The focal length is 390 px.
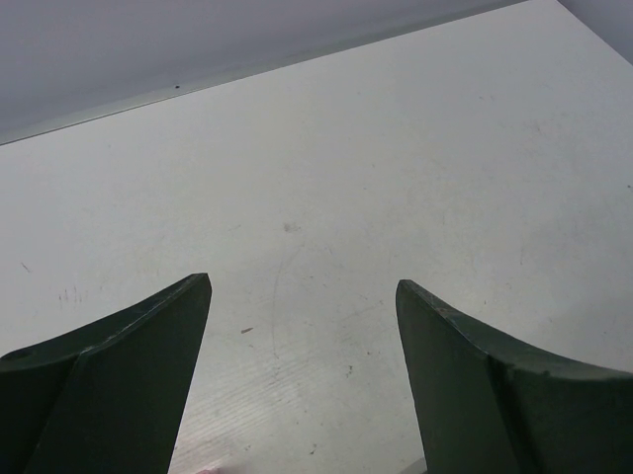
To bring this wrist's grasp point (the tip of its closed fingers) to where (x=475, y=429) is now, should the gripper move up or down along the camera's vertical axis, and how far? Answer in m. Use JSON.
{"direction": "down", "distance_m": 0.019}

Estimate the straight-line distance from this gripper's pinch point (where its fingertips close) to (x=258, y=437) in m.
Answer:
0.271

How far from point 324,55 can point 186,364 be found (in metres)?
0.579

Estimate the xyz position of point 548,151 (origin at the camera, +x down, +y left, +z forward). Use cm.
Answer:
(-12.4, -32.2, 52.9)

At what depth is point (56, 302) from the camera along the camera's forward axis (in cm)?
40.9

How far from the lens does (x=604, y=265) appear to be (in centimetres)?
45.3

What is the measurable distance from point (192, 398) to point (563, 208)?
1.597 feet

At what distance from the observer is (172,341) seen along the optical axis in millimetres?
113

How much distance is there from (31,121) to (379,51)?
0.514 meters

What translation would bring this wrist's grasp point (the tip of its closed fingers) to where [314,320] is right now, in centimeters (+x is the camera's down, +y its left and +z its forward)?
(6.6, -0.5, 26.2)

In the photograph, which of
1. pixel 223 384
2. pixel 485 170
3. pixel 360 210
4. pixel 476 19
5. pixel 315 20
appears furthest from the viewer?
pixel 476 19

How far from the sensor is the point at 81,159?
49.4 centimetres

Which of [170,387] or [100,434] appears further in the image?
[170,387]

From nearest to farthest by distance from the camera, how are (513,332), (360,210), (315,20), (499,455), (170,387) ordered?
1. (499,455)
2. (170,387)
3. (513,332)
4. (360,210)
5. (315,20)

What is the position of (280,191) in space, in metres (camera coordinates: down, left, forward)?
(-0.062, 0.042, 0.483)

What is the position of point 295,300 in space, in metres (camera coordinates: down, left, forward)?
(0.064, 0.021, 0.420)

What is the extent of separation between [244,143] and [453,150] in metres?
0.280

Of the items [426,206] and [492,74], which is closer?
[426,206]

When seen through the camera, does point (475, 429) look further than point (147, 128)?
No

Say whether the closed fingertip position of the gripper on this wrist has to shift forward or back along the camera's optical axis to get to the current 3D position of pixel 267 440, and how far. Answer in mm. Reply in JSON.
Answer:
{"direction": "forward", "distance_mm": 209}

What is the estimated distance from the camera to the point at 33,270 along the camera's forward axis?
1.391 ft

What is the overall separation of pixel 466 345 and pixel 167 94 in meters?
0.587

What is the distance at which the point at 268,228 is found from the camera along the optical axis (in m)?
0.459

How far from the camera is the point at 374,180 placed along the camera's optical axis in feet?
1.627

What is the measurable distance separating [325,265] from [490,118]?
0.333 m

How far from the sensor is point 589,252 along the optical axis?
460 millimetres

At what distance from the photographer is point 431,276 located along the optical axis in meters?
0.439
